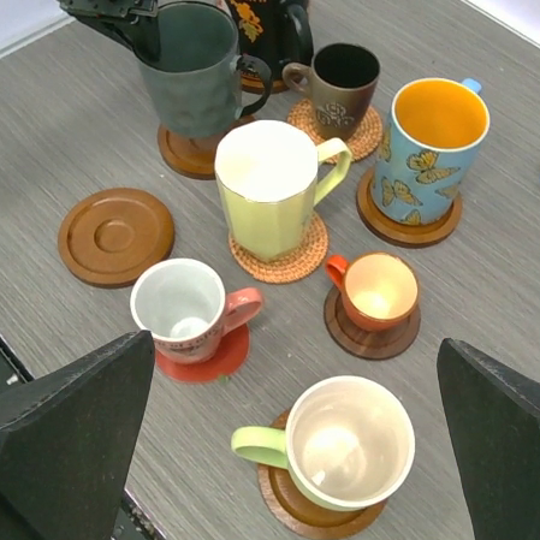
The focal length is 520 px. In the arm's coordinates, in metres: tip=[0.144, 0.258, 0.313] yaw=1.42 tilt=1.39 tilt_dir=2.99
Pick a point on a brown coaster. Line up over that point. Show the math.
Brown coaster: pixel (321, 523)
Going straight down, the gripper lands at: (288, 471)
Gap right in the image ≈ 0.026 m
Gap up in the image ≈ -0.021 m
Image right, in the arm's axes = (cos(yaw), sin(yaw)) = (cos(1.42), sin(1.42)) = (0.150, 0.989)
Image up, in the arm's axes = (-sin(yaw), cos(yaw)) = (-0.989, 0.150)
Move = gap right · image right + gap up · image up = 0.026 · (0.150, 0.989) + (-0.021) · (-0.989, 0.150) = (0.025, 0.023) m
New position = tip + move = (0.144, 0.258) + (0.025, 0.023) = (0.169, 0.281) m
Distance to move = √(0.025² + 0.023²) = 0.034 m
Lined up to begin with (within 0.02 m)? 0.034 ≥ 0.02, so no
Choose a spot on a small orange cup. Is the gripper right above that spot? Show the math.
Small orange cup: pixel (374, 279)
Going straight down, the gripper lands at: (288, 471)
Gap right in the image ≈ 0.070 m
Gap up in the image ≈ 0.161 m
Image right, in the arm's axes = (cos(yaw), sin(yaw)) = (cos(1.42), sin(1.42)) = (0.150, 0.989)
Image up, in the arm's axes = (-sin(yaw), cos(yaw)) = (-0.989, 0.150)
Move = gap right · image right + gap up · image up = 0.070 · (0.150, 0.989) + 0.161 · (-0.989, 0.150) = (-0.149, 0.093) m
New position = tip + move = (0.144, 0.258) + (-0.149, 0.093) = (-0.005, 0.351) m
Distance to move = √((-0.149)² + 0.093²) = 0.176 m
Lined up (within 0.02 m)? 0.176 ≥ 0.02, so no
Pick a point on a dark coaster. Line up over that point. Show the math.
Dark coaster: pixel (374, 345)
Going straight down, the gripper lands at: (288, 471)
Gap right in the image ≈ 0.075 m
Gap up in the image ≈ 0.126 m
Image right, in the arm's axes = (cos(yaw), sin(yaw)) = (cos(1.42), sin(1.42)) = (0.150, 0.989)
Image up, in the arm's axes = (-sin(yaw), cos(yaw)) = (-0.989, 0.150)
Move = gap right · image right + gap up · image up = 0.075 · (0.150, 0.989) + 0.126 · (-0.989, 0.150) = (-0.113, 0.093) m
New position = tip + move = (0.144, 0.258) + (-0.113, 0.093) = (0.031, 0.351) m
Distance to move = √((-0.113)² + 0.093²) = 0.146 m
Lined up to begin with (within 0.02 m)? 0.146 ≥ 0.02, so no
